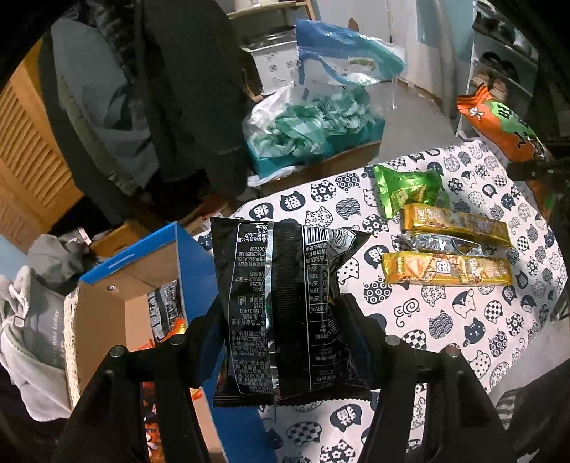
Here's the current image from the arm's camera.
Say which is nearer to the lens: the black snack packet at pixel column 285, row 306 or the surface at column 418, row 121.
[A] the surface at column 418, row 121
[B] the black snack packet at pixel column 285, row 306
[B]
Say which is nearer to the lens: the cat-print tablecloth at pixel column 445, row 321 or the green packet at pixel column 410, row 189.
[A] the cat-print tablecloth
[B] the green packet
[A]
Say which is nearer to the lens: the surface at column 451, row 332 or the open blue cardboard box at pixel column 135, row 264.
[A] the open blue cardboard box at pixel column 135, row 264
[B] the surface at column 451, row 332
[B]
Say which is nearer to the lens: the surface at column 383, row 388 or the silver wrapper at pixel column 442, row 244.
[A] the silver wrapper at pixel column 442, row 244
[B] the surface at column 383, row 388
[B]
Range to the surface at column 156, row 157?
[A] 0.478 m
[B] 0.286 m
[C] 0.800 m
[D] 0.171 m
[A]
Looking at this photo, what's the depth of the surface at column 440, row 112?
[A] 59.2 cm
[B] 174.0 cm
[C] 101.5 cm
[C]
